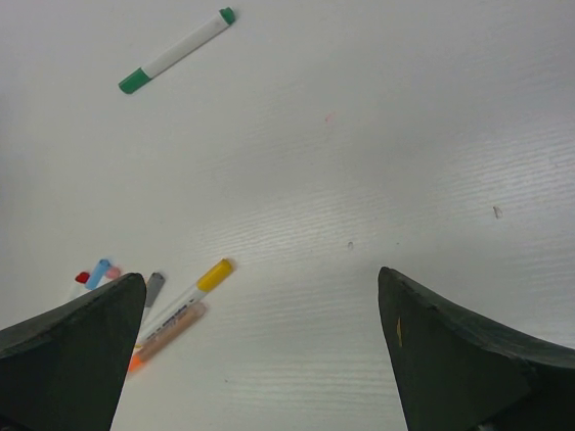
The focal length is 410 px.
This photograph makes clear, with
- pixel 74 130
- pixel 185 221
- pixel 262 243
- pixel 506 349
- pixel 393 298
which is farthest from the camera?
pixel 74 130

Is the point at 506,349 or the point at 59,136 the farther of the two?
the point at 59,136

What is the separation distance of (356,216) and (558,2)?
166 millimetres

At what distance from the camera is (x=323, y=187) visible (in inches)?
11.28

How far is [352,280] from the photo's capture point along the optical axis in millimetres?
277

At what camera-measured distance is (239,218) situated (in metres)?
0.313

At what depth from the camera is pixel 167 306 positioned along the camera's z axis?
0.339 meters

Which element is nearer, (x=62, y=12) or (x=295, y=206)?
(x=295, y=206)

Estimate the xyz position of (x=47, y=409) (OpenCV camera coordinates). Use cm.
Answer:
(-5.1, 4.1, 8.2)

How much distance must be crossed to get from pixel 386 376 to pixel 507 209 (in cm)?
13.0

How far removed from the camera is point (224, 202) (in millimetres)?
319

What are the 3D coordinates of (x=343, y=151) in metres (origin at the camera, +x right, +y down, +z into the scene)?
(0.038, -0.044, 0.281)

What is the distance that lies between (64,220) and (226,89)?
0.710ft

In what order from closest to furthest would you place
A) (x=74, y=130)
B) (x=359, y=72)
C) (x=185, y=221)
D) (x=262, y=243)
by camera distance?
1. (x=359, y=72)
2. (x=262, y=243)
3. (x=185, y=221)
4. (x=74, y=130)

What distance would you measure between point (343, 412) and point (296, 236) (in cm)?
12.7

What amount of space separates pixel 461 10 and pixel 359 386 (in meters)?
0.251

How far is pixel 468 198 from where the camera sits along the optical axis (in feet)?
0.817

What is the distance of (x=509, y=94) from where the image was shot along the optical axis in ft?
0.795

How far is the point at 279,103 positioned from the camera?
0.302m

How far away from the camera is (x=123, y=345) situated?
0.124 m

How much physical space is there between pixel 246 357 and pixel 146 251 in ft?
0.420

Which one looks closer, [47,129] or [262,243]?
[262,243]

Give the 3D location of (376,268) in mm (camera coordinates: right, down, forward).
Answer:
(59, 35, 270)
